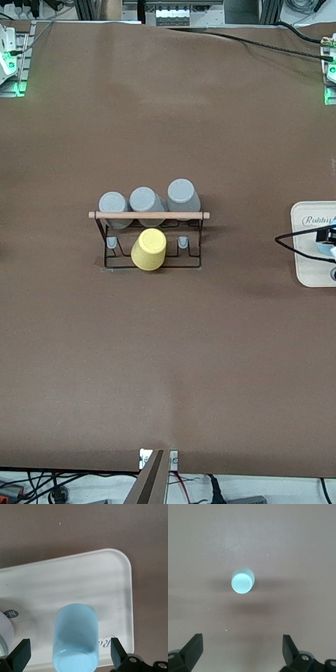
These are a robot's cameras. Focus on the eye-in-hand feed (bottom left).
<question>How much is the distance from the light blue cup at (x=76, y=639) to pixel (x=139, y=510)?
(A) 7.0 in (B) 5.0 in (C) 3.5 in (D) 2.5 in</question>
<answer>(A) 7.0 in</answer>
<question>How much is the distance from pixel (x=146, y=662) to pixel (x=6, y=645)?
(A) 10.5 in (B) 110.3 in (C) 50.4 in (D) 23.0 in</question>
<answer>(A) 10.5 in</answer>
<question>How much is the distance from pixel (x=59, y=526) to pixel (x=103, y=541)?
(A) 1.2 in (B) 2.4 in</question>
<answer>(B) 2.4 in</answer>
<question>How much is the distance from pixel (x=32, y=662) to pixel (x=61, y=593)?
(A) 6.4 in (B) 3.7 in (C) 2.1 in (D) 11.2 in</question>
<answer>(A) 6.4 in</answer>
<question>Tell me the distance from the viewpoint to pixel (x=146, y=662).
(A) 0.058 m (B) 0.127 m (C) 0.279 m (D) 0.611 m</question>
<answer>(C) 0.279 m</answer>
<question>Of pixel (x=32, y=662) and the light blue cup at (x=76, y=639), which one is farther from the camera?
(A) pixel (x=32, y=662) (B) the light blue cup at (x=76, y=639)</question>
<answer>(A) pixel (x=32, y=662)</answer>
